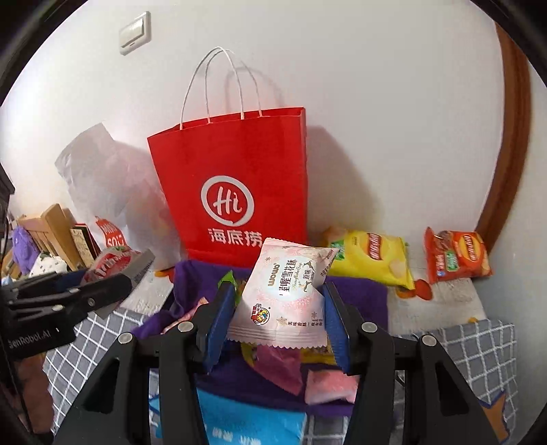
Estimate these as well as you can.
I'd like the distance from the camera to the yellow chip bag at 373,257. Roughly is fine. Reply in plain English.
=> The yellow chip bag at 373,257 is at a depth of 35 cm.
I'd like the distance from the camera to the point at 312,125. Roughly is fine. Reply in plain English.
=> The point at 312,125 is at a depth of 32 cm.
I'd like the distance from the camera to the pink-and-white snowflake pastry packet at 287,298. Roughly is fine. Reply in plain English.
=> The pink-and-white snowflake pastry packet at 287,298 is at a depth of 11 cm.
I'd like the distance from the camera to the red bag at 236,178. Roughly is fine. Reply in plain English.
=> The red bag at 236,178 is at a depth of 27 cm.
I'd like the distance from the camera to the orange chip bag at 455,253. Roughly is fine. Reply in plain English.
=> The orange chip bag at 455,253 is at a depth of 32 cm.
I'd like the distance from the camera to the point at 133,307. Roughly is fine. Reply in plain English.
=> The point at 133,307 is at a depth of 33 cm.
